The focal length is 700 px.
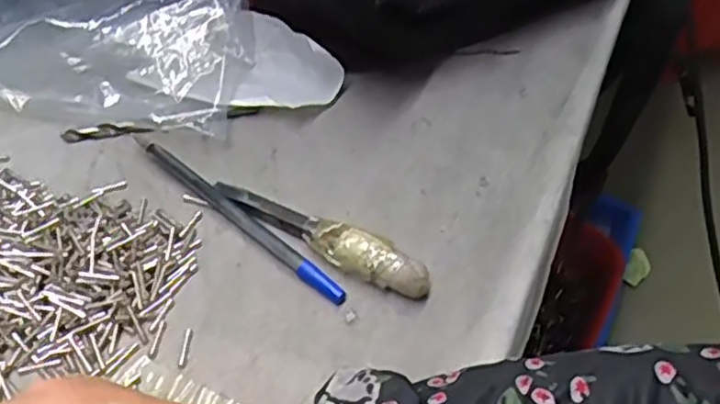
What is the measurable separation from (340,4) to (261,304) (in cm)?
15.4

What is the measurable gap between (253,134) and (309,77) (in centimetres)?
4.7

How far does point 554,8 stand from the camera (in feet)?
1.409

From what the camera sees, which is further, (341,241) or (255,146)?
(255,146)

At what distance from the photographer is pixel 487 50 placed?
0.417 metres

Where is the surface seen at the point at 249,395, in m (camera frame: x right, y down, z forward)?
(-0.045, 0.078, 0.283)

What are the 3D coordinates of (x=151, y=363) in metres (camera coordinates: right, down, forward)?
(-0.086, 0.067, 0.290)

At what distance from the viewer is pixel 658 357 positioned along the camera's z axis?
0.234 meters

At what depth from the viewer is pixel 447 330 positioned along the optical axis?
30.4 centimetres

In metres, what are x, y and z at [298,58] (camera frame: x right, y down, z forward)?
(-0.034, -0.081, 0.394)

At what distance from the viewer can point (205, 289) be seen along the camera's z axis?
314 mm

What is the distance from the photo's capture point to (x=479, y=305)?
12.19 inches

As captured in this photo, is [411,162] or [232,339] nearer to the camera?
[232,339]

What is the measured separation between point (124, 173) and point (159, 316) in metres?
0.087

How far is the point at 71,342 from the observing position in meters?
0.291

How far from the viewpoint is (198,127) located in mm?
363

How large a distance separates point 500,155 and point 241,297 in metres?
0.152

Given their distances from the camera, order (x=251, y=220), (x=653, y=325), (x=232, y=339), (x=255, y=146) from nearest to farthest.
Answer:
(x=232, y=339), (x=251, y=220), (x=255, y=146), (x=653, y=325)

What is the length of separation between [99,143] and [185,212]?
2.58 inches

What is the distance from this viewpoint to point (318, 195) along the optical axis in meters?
0.349

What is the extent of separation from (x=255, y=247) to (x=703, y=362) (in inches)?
7.49

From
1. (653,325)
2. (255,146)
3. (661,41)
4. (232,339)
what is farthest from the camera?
(653,325)
